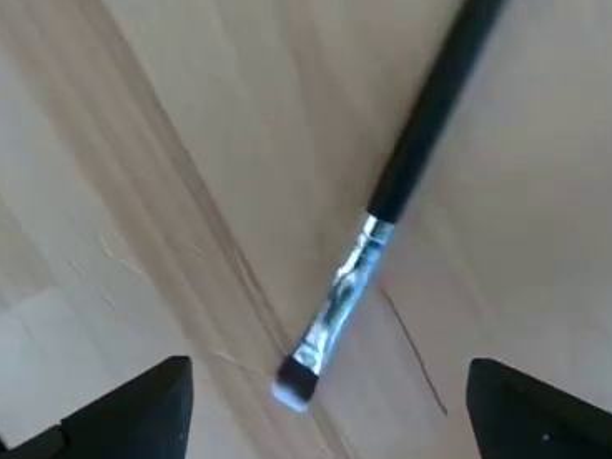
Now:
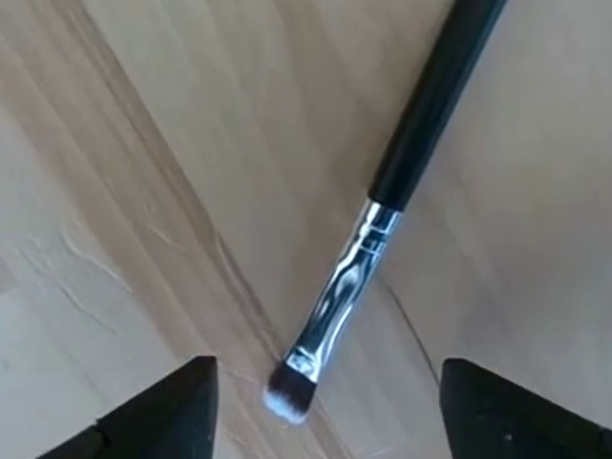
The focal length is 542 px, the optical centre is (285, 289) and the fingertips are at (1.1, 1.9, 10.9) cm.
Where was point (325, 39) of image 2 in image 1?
[329, 69]
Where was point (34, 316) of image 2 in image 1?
[70, 312]
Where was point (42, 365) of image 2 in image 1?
[75, 356]
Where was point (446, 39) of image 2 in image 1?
[441, 67]
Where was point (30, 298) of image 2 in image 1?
[68, 296]
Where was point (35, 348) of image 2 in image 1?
[70, 341]
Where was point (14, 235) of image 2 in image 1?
[57, 239]
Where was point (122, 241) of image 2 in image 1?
[152, 248]
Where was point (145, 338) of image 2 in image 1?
[169, 334]
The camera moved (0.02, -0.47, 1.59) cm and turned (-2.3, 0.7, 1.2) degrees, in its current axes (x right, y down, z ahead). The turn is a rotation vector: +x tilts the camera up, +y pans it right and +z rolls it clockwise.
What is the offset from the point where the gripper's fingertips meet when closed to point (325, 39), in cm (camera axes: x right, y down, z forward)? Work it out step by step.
Match in image 1: (329, 69)
Lens distortion: small
Without the rotation = (329, 69) rotated by (2.3, -0.7, -1.2) degrees = (318, 43)
Parallax in x = 318 - 325 = -7 px, too small to triangulate
Depth by eye ≈ 9.5 cm
Right of the camera = (x - centre x) × depth / focal length = (325 - 285) × 9.5 / 542 = 0.7 cm
Down from the camera = (y - centre y) × depth / focal length = (39 - 289) × 9.5 / 542 = -4.4 cm
Offset = (right, down, depth) - fingertips = (0.7, -4.4, 9.5) - (1.1, 1.9, 10.9) = (-0.4, -6.3, -1.4) cm
Between the fingers? no
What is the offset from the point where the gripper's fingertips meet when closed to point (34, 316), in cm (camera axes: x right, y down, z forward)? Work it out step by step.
Match in image 1: (70, 312)
Lens distortion: small
Without the rotation = (70, 312) rotated by (2.3, -0.7, -1.2) degrees = (63, 295)
Parallax in x = 63 - 34 = 29 px
Pixels from centre = 63 - 285 = -222 px
Depth = (focal length × move right - pixels from centre × move ahead) / parallax = (542 × 0.02 - (-222) × 1.59) / 29 = (10.84 - (-352.98)) / 29 = 363.82 / 29 = 12.5 cm
Right of the camera = (x - centre x) × depth / focal length = (34 - 285) × 12.5 / 542 = -5.8 cm
Down from the camera = (y - centre y) × depth / focal length = (316 - 289) × 12.5 / 542 = 0.6 cm
Offset = (right, down, depth) - fingertips = (-5.8, 0.6, 12.5) - (1.1, 1.9, 10.9) = (-6.9, -1.3, 1.6) cm
Between the fingers? no
